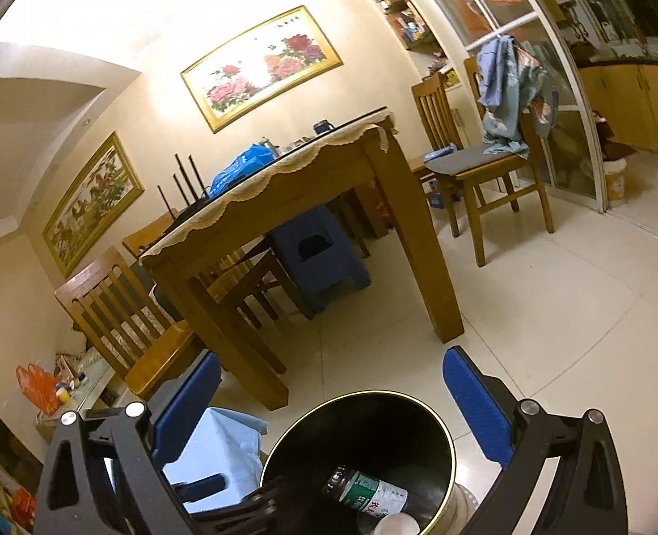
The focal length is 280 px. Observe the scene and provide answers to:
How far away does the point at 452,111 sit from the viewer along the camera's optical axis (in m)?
1.625

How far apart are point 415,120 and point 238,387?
7.323 feet

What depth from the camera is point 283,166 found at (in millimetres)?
638

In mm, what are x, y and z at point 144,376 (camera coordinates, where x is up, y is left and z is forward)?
(-387, 661, 767)

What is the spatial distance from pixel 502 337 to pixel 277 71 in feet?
7.318

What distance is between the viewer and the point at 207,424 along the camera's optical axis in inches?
14.77

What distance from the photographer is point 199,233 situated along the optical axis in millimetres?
697

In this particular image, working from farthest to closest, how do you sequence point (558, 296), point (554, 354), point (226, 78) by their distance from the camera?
point (226, 78) → point (558, 296) → point (554, 354)

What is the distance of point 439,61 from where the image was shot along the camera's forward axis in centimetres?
142.3

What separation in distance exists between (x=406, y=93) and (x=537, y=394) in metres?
2.172

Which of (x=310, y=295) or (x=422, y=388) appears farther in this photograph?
(x=310, y=295)

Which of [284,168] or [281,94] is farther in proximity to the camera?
[281,94]

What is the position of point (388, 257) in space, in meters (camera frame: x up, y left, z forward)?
(0.062, -0.364, 1.673)

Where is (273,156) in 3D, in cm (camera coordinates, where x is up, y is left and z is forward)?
(54.0, 26.8, 124.7)

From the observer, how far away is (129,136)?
1.806m

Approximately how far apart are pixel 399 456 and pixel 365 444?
0.190 feet

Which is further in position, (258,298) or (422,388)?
(258,298)

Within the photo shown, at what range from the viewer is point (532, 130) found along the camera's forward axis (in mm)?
819

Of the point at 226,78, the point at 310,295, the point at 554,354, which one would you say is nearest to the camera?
the point at 554,354

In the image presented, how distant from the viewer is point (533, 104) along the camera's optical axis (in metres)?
0.716

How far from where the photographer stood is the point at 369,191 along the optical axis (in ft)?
6.018

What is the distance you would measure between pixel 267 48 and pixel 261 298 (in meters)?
1.926

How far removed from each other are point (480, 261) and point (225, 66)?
227.1 cm
